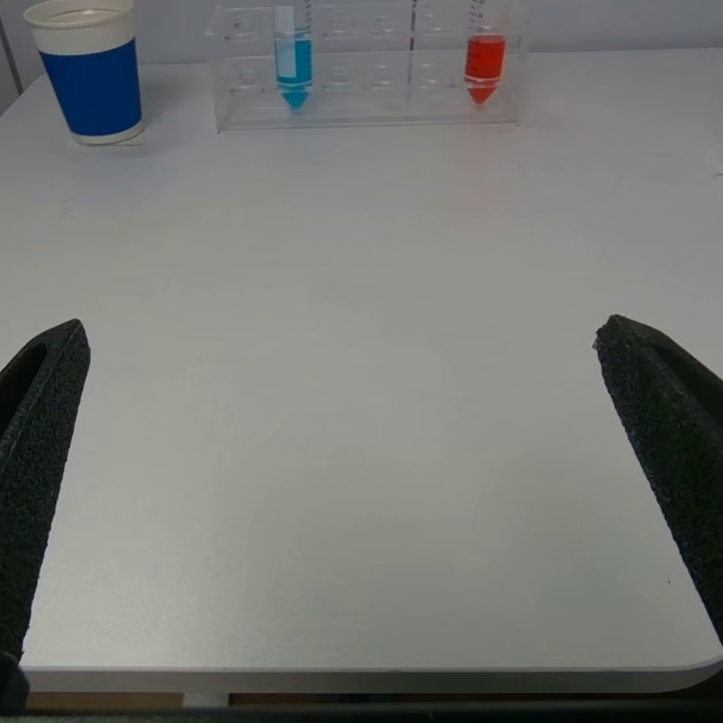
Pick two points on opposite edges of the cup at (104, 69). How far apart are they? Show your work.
Physical size ~ 6.7 cm
Edges: (46, 74), (137, 67)
Size in pixels = sqrt((137 - 46)**2 + (74 - 67)**2) = 91 px
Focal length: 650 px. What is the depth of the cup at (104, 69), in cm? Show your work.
Depth = focal length * physical size / size in pixels = 650 * 6.7 / 91 = 47.9 cm
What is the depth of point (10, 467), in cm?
8.5
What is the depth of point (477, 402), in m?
0.292
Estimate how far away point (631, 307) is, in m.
0.337
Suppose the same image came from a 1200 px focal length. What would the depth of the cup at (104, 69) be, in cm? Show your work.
Depth = focal length * physical size / size in pixels = 1200 * 6.7 / 91 = 88.4 cm
